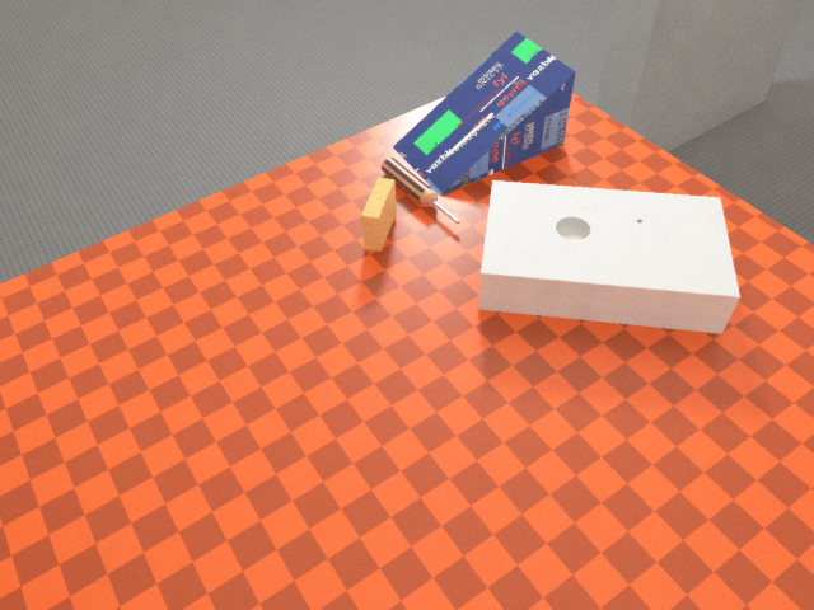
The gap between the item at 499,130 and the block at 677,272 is 49 millimetres.
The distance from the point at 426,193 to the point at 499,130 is 95 millimetres.
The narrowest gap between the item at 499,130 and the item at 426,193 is 10 millimetres.
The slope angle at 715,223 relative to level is 0 deg.
